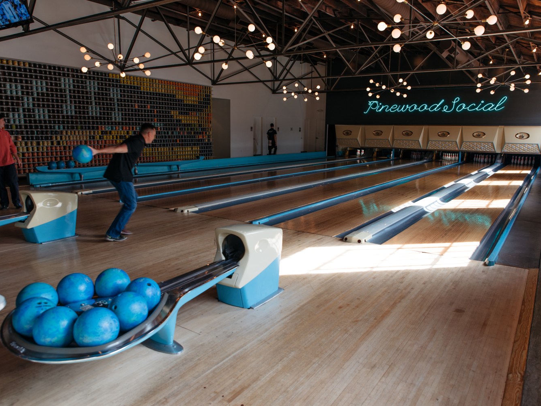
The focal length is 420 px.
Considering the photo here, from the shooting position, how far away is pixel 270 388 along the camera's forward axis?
188cm

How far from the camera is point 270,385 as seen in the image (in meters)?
1.90

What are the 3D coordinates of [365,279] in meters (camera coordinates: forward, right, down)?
(3.28, 0.75, 0.60)

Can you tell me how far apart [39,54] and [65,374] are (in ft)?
28.6

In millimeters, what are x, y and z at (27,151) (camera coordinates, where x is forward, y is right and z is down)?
(8681, -4999, -1056)

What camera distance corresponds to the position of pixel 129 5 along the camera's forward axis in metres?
5.54

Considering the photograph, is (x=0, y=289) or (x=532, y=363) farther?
(x=0, y=289)

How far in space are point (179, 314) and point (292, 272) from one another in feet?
3.56

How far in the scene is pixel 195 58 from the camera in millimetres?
7406

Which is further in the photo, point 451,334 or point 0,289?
point 0,289

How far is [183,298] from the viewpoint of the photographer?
86.2 inches

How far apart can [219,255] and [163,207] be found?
3.53 m

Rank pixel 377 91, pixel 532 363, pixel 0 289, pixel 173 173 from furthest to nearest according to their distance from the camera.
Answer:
pixel 377 91 → pixel 173 173 → pixel 0 289 → pixel 532 363

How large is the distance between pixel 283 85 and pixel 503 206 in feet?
34.9

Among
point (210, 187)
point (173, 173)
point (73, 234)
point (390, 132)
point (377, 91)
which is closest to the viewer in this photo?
point (73, 234)

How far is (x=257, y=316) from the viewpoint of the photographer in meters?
2.62

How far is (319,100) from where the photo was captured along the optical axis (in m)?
17.8

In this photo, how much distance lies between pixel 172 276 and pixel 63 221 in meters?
1.74

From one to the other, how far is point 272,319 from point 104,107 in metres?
8.96

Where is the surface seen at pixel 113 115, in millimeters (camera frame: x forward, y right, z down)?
(10199, -3803, -2124)

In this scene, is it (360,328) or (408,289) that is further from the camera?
(408,289)

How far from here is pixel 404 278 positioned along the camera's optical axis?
329 centimetres

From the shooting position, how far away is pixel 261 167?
1176 cm
